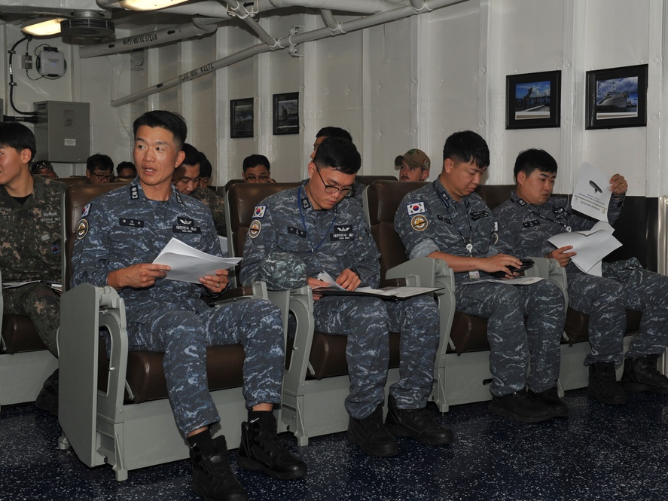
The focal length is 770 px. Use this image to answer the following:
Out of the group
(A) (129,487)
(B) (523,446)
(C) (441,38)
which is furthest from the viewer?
(C) (441,38)

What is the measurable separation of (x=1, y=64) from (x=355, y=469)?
7.89m

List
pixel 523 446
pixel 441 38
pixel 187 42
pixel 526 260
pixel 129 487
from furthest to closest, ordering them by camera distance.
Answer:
pixel 187 42, pixel 441 38, pixel 526 260, pixel 523 446, pixel 129 487

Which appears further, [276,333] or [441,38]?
[441,38]

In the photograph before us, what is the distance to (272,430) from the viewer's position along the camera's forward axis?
109 inches

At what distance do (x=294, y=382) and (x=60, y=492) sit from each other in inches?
38.8

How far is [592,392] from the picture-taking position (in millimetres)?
3972

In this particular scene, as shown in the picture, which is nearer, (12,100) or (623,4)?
(623,4)

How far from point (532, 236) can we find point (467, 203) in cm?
50

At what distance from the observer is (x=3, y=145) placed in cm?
359

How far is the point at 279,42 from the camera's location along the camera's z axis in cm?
735

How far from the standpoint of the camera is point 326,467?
287 centimetres

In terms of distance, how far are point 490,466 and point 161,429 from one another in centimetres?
123

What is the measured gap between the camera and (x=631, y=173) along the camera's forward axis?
4740 millimetres

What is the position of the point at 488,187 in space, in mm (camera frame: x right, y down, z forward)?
(913, -370, 4591)

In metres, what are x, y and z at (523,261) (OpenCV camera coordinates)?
(0.94, 0.06, 3.84)

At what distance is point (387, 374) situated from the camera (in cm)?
317

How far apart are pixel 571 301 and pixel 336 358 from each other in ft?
5.08

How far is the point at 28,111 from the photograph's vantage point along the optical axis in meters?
9.25

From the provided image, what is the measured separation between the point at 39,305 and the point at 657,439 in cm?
272

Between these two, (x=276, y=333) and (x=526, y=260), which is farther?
(x=526, y=260)

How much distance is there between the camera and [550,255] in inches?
159

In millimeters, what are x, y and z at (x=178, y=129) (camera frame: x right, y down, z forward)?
(-589, -458, 2930)
